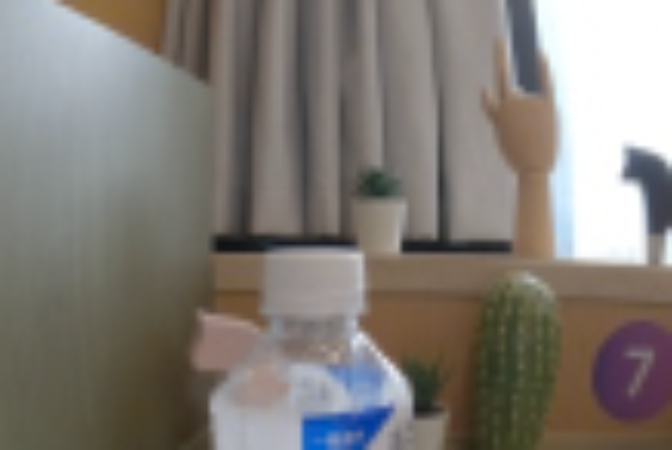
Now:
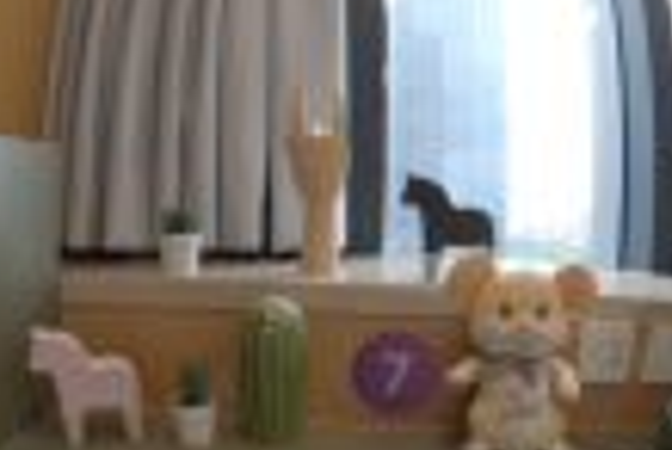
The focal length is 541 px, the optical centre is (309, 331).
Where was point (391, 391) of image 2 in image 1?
[631, 394]
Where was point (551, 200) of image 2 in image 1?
out of view
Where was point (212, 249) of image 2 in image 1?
hidden
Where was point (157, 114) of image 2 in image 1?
[307, 83]
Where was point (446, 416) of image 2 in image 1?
out of view
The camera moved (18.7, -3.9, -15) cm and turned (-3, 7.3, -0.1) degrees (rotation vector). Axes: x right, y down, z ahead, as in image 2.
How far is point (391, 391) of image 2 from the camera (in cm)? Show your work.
Same point in image 1: (631, 394)
Lens distortion: too large to triangulate
Estimated depth ~ 73.3 cm
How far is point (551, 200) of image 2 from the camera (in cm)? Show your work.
Same point in image 1: out of view, so can't triangulate
Estimated depth ~ 126.9 cm
